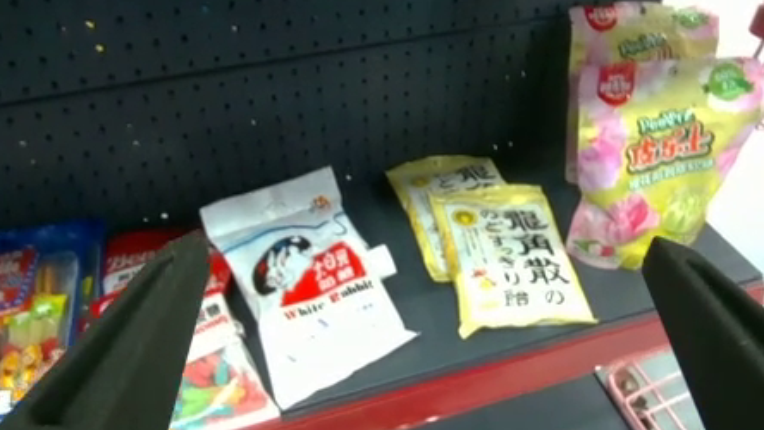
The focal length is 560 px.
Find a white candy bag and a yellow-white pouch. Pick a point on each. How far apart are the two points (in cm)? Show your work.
White candy bag: at (279, 229), depth ≈ 55.5 cm
Yellow-white pouch: at (517, 284), depth ≈ 54.4 cm
Difference in the image plane ≈ 23.8 cm
Depth difference = 55.5 − 54.4 = 1.1 cm
Total distance = √(difference in the image plane² + depth difference²) = √(23.8² + 1.1²) = 23.8 cm
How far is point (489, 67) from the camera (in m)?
0.638
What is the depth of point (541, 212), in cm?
61.7
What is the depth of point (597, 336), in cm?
54.0
